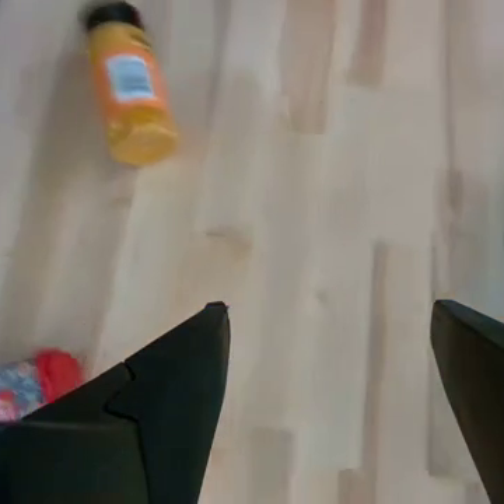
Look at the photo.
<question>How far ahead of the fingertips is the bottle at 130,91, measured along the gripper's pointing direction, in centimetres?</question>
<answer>Roughly 21.9 cm</answer>
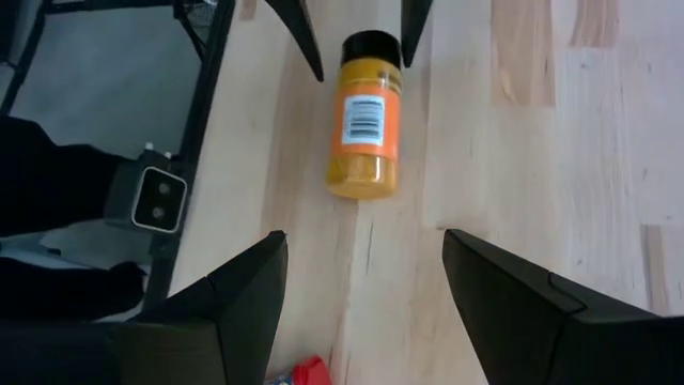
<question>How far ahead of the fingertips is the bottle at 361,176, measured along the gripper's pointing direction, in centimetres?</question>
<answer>Roughly 10.6 cm</answer>
